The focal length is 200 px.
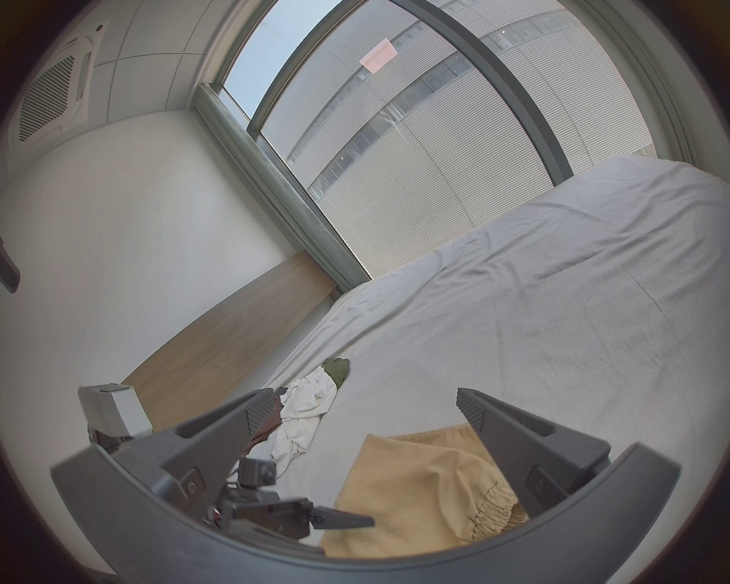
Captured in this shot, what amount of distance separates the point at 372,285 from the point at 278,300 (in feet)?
1.984

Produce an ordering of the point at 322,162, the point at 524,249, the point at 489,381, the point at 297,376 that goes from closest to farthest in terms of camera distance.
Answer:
the point at 489,381, the point at 524,249, the point at 297,376, the point at 322,162

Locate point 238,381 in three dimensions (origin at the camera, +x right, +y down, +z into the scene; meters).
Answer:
(-0.634, 0.449, 0.841)

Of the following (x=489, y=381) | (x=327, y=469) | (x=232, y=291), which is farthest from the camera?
(x=232, y=291)

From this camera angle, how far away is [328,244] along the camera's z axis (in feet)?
4.449

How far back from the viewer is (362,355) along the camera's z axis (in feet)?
1.878

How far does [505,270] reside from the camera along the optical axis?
44.5cm

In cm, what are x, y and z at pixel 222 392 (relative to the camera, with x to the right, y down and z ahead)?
(-68.8, 48.4, 76.9)

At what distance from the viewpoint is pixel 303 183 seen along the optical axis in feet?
4.510

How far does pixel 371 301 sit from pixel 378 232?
58.1 cm

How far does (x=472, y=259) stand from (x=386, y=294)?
0.419 meters

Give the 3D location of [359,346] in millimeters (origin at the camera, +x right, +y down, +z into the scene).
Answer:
(-15, 176, 632)

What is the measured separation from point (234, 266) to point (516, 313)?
140.1 centimetres

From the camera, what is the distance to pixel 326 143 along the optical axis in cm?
113.6

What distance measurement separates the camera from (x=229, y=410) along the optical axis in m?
0.061

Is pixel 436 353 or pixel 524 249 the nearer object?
pixel 436 353

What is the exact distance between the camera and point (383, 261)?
1.416 m

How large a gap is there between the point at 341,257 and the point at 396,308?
816 millimetres

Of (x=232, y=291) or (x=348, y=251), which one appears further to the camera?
(x=348, y=251)

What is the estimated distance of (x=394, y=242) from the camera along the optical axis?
51.45 inches

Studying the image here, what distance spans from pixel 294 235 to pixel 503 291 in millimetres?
1389

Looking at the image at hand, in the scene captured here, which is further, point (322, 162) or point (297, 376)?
point (322, 162)

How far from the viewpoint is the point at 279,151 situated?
1.307 meters
